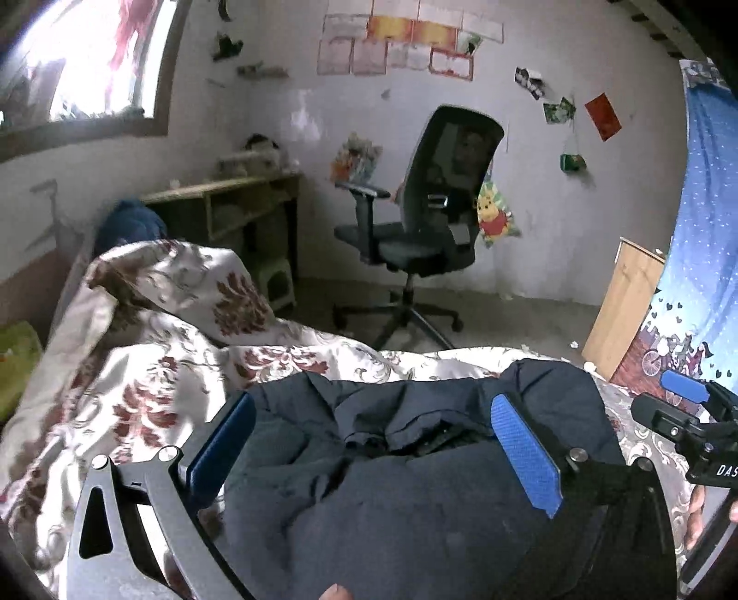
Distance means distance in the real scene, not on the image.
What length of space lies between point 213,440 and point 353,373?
376mm

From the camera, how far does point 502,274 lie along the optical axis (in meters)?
1.89

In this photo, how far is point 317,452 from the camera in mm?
296

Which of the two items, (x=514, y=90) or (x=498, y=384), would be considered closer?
(x=498, y=384)

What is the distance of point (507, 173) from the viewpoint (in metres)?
1.55

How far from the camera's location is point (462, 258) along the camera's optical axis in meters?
0.97

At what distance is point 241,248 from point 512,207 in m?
1.83

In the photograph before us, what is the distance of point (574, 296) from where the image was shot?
1.95 meters

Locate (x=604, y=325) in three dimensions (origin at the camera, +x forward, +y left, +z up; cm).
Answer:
(114.6, -127.0, -7.7)

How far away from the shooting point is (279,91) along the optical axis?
4.259ft

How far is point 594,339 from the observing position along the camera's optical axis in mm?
1217

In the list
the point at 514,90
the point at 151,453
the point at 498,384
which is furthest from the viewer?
the point at 514,90

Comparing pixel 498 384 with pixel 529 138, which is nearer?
pixel 498 384

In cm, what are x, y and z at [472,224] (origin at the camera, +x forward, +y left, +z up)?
(101.9, -39.9, 33.7)

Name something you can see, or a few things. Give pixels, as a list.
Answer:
- blue patterned curtain [706,259]
- dark navy padded jacket [415,485]
- wooden board [623,305]

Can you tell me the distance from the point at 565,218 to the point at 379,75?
1628 mm

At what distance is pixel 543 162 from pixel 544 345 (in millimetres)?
1245

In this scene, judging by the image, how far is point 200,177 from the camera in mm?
1056
